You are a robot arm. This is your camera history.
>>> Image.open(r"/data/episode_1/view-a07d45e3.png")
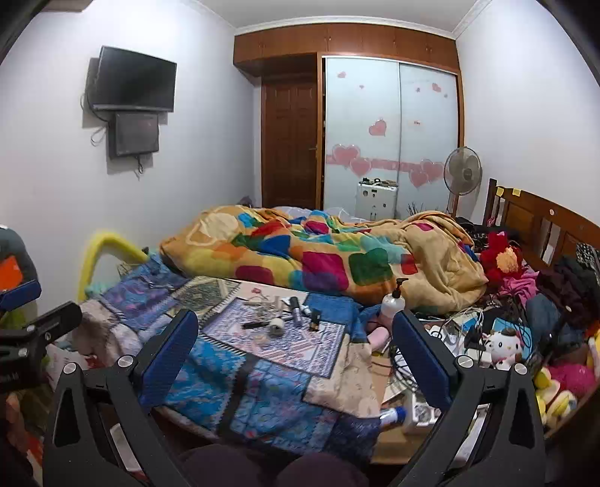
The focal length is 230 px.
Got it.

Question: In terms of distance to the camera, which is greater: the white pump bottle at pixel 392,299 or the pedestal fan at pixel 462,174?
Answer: the pedestal fan

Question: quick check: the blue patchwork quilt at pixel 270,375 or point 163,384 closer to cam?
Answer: point 163,384

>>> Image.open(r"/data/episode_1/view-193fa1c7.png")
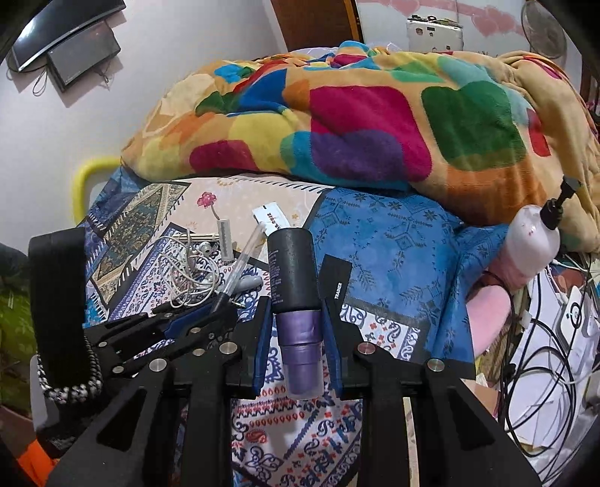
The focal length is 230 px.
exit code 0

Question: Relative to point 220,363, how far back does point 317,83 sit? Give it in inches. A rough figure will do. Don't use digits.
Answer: eight inches

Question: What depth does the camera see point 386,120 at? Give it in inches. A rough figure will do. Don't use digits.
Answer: nine inches

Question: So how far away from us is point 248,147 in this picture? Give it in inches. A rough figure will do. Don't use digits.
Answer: thirteen inches

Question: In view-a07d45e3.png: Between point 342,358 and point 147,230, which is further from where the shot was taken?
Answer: point 147,230

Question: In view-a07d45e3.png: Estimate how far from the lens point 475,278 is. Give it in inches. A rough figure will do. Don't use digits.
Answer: twenty-seven inches

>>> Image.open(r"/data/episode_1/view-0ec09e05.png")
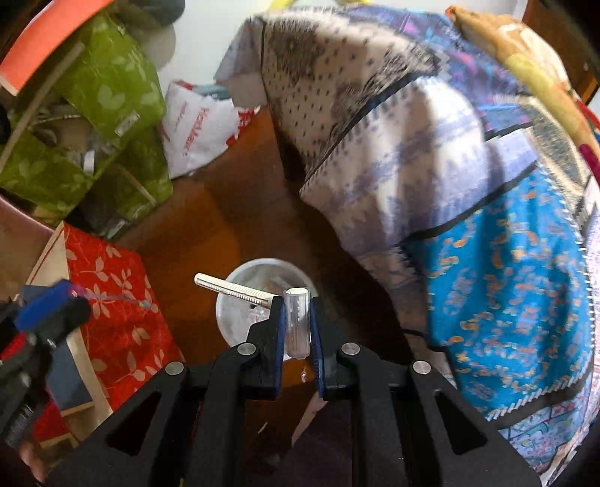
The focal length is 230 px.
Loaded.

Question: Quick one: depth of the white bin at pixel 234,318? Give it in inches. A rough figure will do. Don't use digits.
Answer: eighteen inches

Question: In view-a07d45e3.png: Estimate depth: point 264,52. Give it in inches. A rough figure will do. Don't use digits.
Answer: seventy-four inches

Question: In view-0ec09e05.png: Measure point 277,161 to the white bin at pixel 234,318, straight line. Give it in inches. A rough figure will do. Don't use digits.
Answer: nineteen inches

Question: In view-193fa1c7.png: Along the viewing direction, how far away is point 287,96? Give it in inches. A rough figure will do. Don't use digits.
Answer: twelve inches

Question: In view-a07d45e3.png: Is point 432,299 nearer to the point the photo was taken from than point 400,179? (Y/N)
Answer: Y

